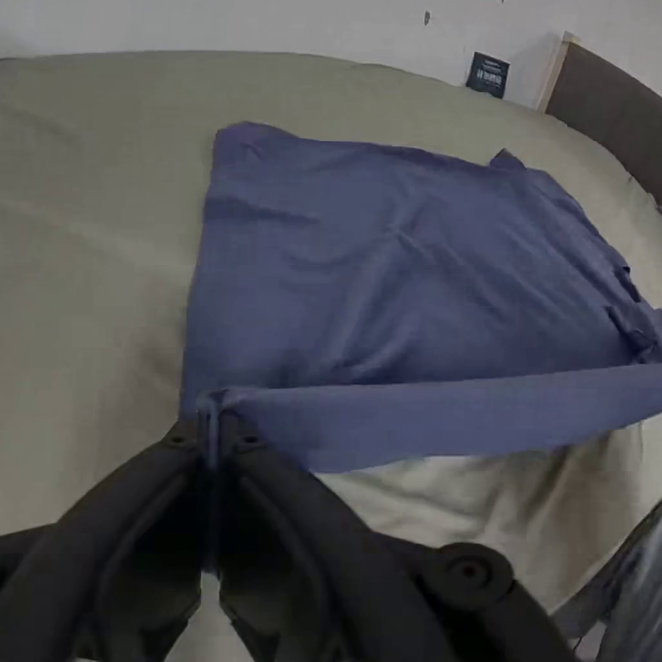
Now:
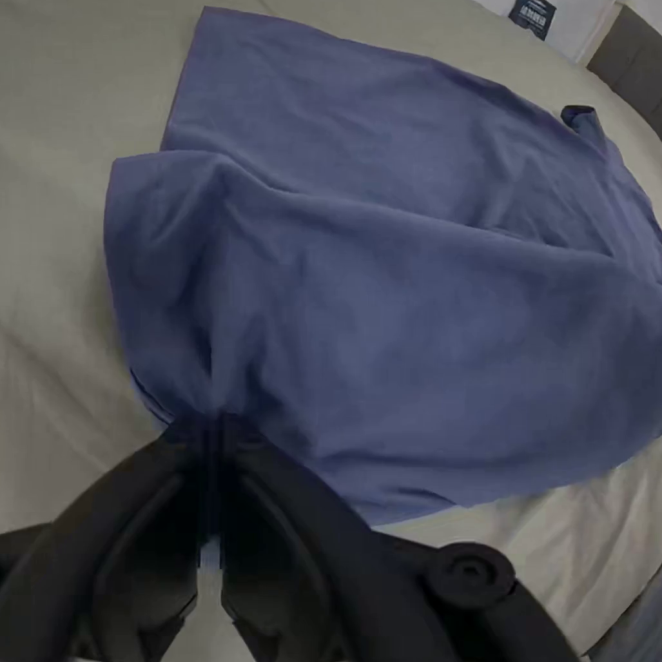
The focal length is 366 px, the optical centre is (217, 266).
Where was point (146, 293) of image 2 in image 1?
[207, 303]
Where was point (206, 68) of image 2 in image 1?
[224, 178]
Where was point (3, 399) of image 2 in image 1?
[129, 361]
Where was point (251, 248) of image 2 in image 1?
[259, 279]
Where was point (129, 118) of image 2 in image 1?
[182, 213]
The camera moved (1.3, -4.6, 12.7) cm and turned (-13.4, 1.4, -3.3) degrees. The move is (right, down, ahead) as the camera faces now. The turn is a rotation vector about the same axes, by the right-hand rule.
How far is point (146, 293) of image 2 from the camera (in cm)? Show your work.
Match in image 1: (207, 303)
Lens distortion: small
Corrected for the turn = (207, 303) rotated by (13.4, -1.4, 3.3) degrees = (198, 216)
Disparity in y = 216 - 293 = -77 px
Pixels from centre = 216 - 266 = -50 px
Depth = (focal length · move down - pixels from centre · move ahead) / disparity = (366 · (-4.6) - (-50) · 12.7) / (-77) = (-1683.6 - (-635)) / (-77) = -1048.6 / (-77) = 13.6 cm
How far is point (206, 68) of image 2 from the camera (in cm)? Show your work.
Match in image 1: (224, 178)
Lens distortion: too large to triangulate
Depth ≈ 21.9 cm
